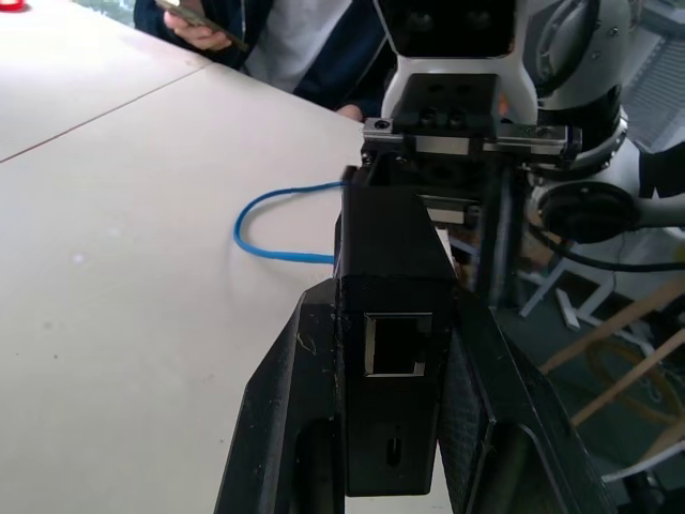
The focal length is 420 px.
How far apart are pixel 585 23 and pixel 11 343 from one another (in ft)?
1.034

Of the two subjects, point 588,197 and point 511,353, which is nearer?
point 511,353

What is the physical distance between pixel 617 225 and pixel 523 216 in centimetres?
17.7

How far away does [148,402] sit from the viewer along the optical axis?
0.215 m

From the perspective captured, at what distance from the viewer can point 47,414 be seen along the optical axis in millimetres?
194

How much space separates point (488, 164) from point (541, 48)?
96mm

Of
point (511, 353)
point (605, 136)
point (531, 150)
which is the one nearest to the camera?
point (511, 353)

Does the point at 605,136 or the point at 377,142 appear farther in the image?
the point at 605,136

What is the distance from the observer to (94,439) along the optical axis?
7.58 inches

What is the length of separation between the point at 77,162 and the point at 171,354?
0.214 meters

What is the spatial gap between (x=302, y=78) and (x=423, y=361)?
0.799 metres

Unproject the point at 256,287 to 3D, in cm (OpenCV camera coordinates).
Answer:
(-6.3, 2.1, 30.8)

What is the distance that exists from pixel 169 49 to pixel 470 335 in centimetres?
72.5

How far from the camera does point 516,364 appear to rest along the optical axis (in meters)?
0.066

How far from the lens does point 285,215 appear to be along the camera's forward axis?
1.286 ft

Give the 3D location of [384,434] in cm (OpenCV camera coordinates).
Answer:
(0.8, 3.4, 8.1)

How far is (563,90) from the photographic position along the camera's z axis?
0.209 metres

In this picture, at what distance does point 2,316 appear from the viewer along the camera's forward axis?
0.737 feet

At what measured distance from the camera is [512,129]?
132 mm

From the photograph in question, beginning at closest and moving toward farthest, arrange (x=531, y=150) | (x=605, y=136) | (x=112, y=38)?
1. (x=531, y=150)
2. (x=605, y=136)
3. (x=112, y=38)

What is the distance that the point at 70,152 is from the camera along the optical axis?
35.6 centimetres

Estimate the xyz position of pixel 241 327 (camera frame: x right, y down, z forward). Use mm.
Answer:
(-66, 45, 274)

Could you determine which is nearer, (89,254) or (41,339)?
(41,339)
